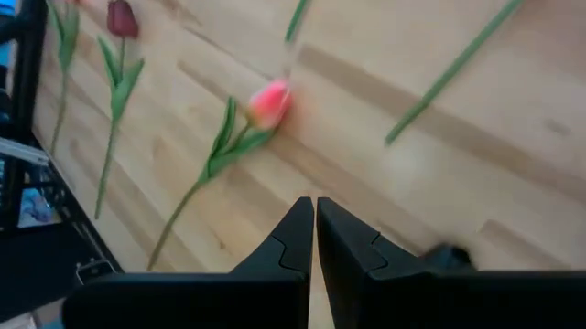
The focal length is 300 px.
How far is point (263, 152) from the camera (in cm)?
28.2
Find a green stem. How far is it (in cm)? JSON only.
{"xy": [462, 58], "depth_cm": 18.6}
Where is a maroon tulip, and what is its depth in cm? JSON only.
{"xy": [123, 26], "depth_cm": 37.2}
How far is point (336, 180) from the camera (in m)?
0.241
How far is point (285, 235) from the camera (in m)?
0.075
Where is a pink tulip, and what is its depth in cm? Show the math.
Pixel: (271, 100)
Endpoints: (251, 124), (288, 87)
Size in the image = √((288 − 251)² + (124 − 87)²) = 52 px
True size ≈ 4.3 cm
Distance from the camera = focal length × true size / size in the image = 300 × 4.3 / 52 = 24.8 cm
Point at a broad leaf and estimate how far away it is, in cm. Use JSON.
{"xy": [124, 87], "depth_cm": 40.6}
